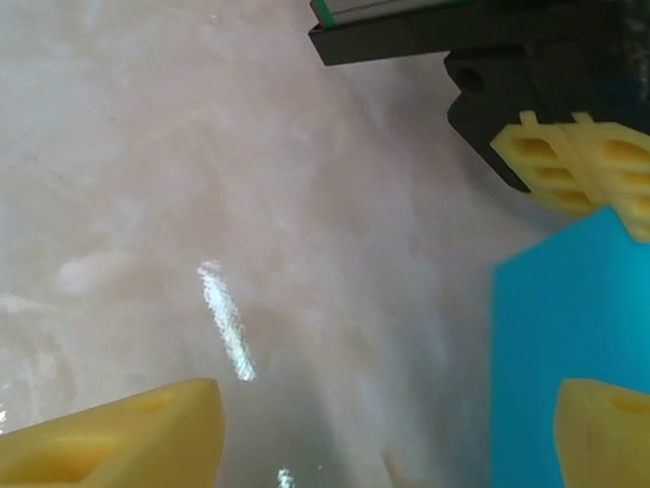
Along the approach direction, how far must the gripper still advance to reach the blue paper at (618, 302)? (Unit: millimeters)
About 34 mm along the axis.
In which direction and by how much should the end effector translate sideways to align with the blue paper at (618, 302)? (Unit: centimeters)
It's 5.4 cm to the right.
